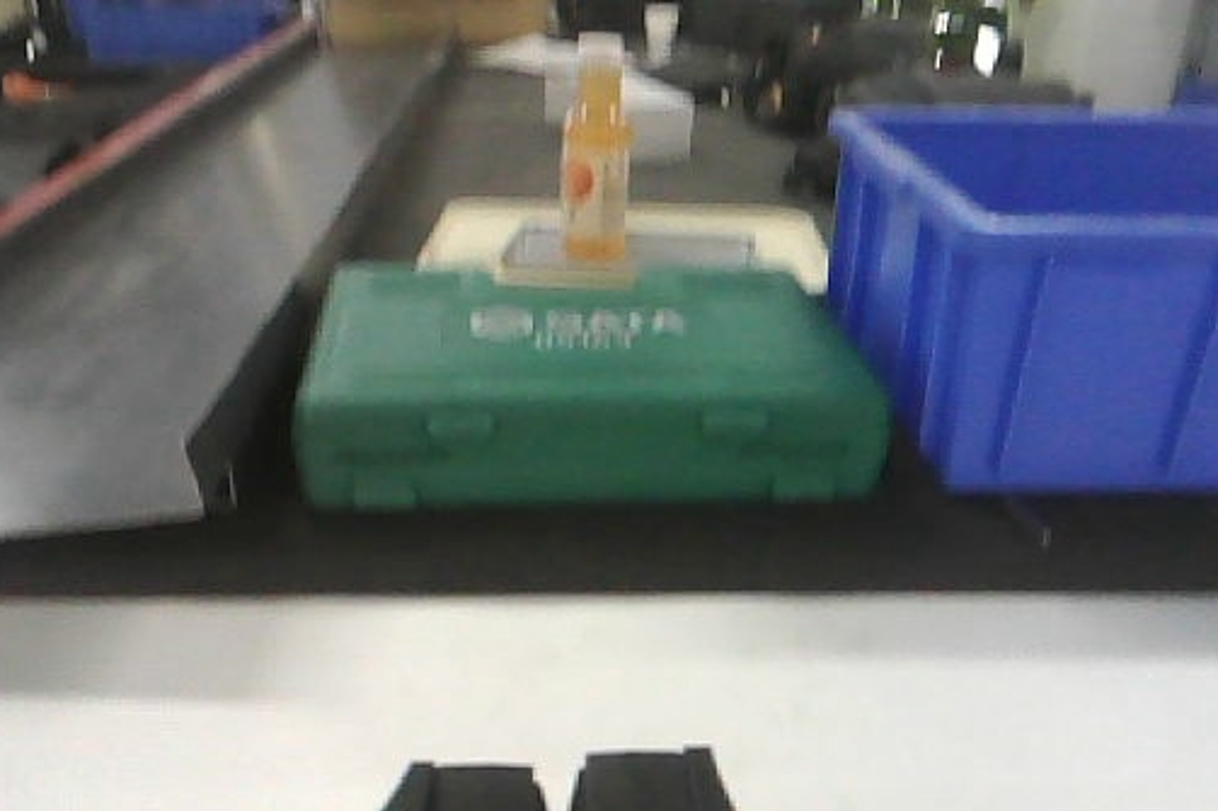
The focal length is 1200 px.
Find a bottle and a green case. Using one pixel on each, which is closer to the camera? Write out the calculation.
Bottle: at (592, 163), depth ≈ 109.2 cm
Green case: at (587, 386), depth ≈ 68.6 cm
Depths: 68.6 < 109.2
Answer: green case
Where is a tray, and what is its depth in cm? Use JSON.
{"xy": [454, 236], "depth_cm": 120.6}
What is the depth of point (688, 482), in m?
0.698
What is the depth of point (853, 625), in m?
0.667
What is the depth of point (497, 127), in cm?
176.5
